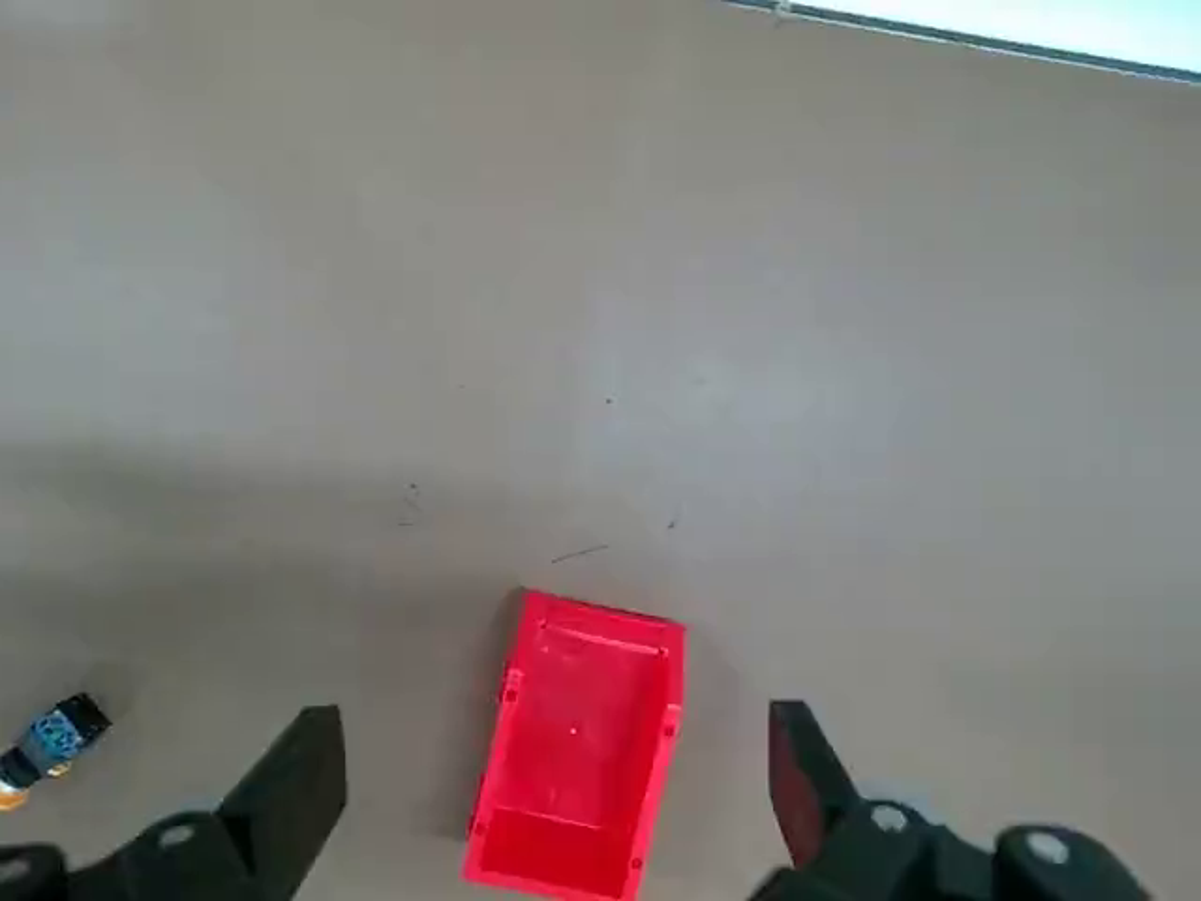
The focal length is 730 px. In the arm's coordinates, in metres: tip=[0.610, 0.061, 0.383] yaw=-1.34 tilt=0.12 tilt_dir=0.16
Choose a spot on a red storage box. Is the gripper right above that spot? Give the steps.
Red storage box: pixel (577, 744)
Where the gripper would land: (589, 530)
Gap right in the picture ~ -0.010 m
Gap up in the picture ~ -0.156 m
Picture right, in the arm's axes = (cos(yaw), sin(yaw)) = (cos(-1.34), sin(-1.34)) = (0.229, -0.973)
Picture up, in the arm's axes = (-sin(yaw), cos(yaw)) = (0.973, 0.229)
Move = gap right * picture right + gap up * picture up = -0.010 * (0.229, -0.973) + (-0.156) * (0.973, 0.229) = (-0.154, -0.026) m
Target = tip + move = (0.610, 0.061) + (-0.154, -0.026) = (0.456, 0.035) m
Distance to move = sqrt((-0.154)**2 + (-0.026)**2) = 0.156 m
Lined up (within 0.02 m)? 0.156 >= 0.02, so no
